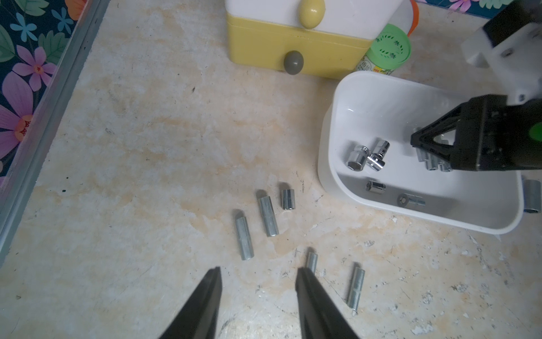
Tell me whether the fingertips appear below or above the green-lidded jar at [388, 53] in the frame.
below
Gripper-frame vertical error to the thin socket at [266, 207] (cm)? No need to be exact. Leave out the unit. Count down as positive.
6
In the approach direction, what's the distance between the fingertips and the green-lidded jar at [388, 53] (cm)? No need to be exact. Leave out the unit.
26
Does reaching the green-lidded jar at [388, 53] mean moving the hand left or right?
right
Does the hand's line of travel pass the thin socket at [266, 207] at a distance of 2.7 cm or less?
no
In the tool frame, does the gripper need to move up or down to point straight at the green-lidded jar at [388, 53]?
up
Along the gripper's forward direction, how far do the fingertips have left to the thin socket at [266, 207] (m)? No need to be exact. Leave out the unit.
0.14
